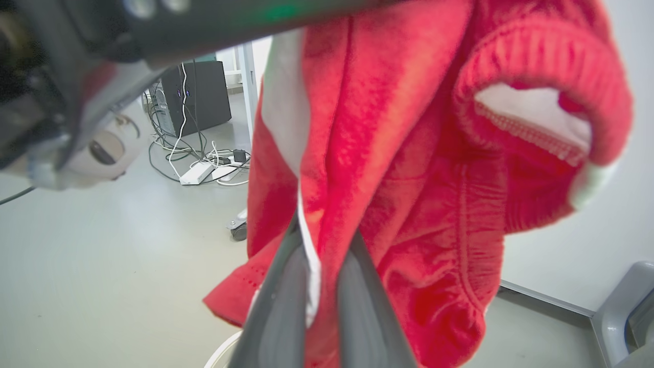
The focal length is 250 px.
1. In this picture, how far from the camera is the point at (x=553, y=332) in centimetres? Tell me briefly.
55.1 centimetres, roughly.
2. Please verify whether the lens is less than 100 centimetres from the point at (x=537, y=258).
yep
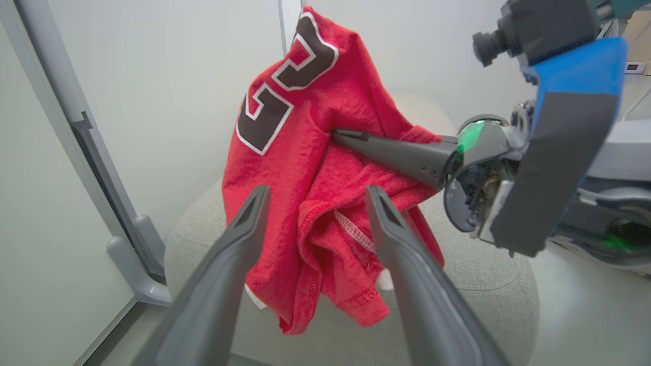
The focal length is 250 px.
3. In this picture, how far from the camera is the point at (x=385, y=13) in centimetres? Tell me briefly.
105.1 centimetres, roughly.
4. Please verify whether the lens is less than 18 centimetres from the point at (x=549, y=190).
yep
